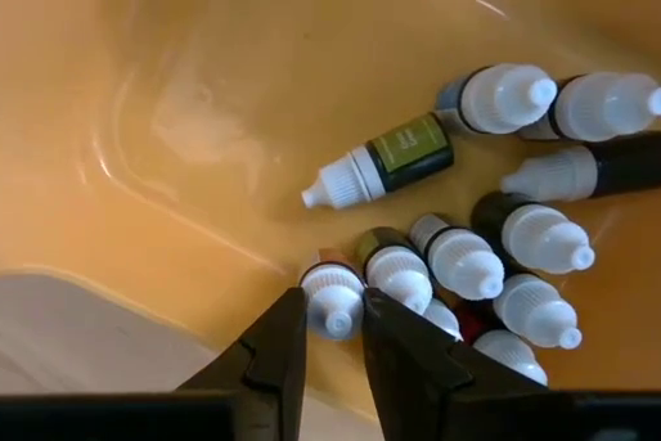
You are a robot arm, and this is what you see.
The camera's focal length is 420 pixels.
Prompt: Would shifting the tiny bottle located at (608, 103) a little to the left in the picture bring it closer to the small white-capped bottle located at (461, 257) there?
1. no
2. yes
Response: 2. yes

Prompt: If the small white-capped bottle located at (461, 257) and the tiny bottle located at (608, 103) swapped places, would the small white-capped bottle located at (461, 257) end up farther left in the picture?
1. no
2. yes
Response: 1. no

